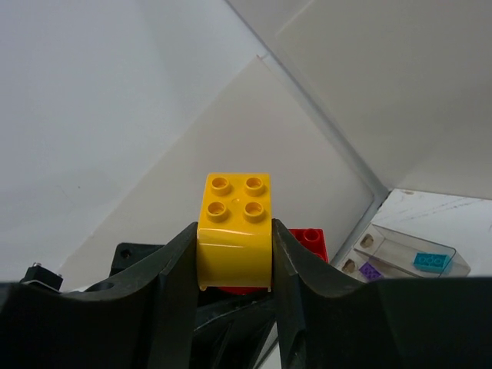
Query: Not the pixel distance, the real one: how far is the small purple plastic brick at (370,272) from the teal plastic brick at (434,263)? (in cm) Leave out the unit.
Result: 14.3
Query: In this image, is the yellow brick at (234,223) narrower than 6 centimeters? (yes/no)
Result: yes
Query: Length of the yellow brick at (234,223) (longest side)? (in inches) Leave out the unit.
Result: 2.1
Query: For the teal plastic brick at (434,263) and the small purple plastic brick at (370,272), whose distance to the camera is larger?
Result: small purple plastic brick
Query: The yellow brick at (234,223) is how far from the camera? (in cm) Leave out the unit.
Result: 12.9
